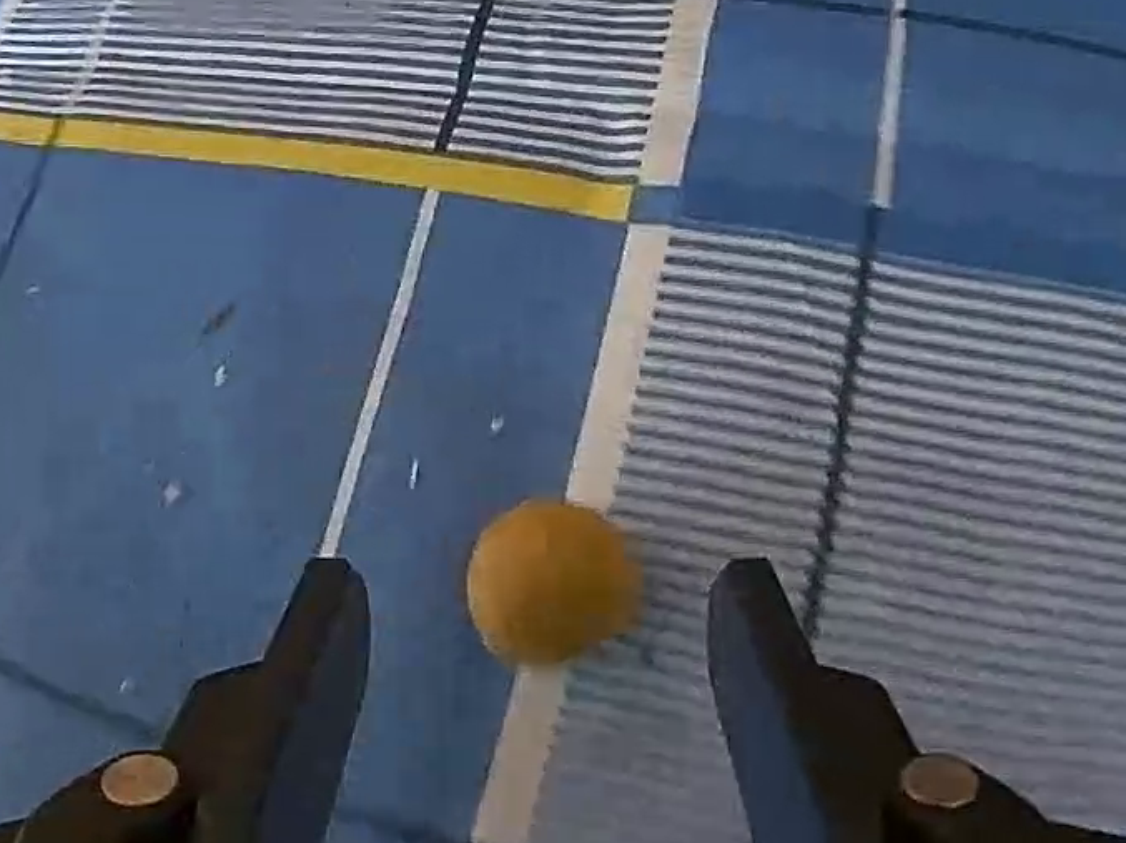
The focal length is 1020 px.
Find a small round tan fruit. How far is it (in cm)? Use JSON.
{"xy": [553, 579], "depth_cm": 13.4}
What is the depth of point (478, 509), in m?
0.157
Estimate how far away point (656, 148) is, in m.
0.175
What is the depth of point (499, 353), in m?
0.167
